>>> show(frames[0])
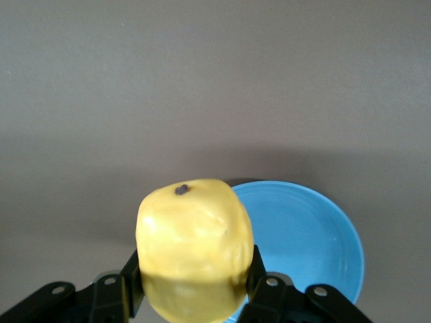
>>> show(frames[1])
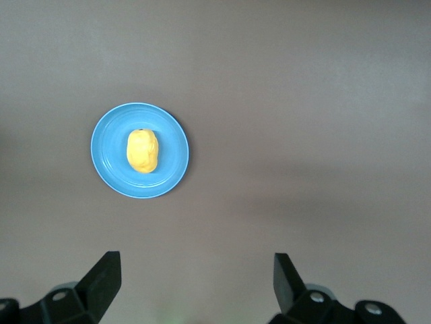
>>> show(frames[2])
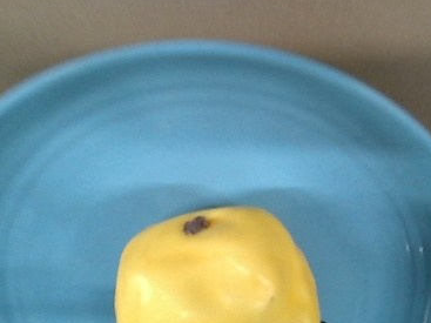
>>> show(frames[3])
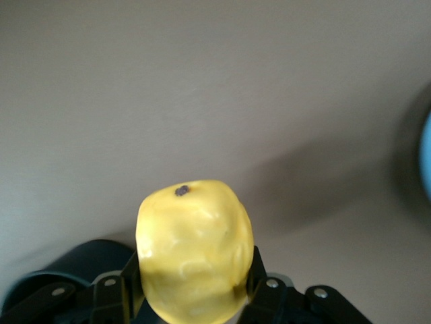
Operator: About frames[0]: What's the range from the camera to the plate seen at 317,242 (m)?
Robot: Roughly 0.274 metres
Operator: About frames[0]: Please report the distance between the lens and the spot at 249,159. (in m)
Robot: Roughly 0.267 metres
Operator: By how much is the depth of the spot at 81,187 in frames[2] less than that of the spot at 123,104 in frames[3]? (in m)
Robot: 0.152 metres
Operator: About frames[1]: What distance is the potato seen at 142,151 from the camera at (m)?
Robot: Roughly 0.500 metres
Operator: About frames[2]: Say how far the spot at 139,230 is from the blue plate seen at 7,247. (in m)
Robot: Roughly 0.045 metres
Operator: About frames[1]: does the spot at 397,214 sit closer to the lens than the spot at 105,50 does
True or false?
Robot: False
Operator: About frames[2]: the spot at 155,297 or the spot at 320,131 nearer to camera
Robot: The spot at 155,297
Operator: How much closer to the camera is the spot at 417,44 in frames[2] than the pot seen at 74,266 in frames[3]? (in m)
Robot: 0.140 metres
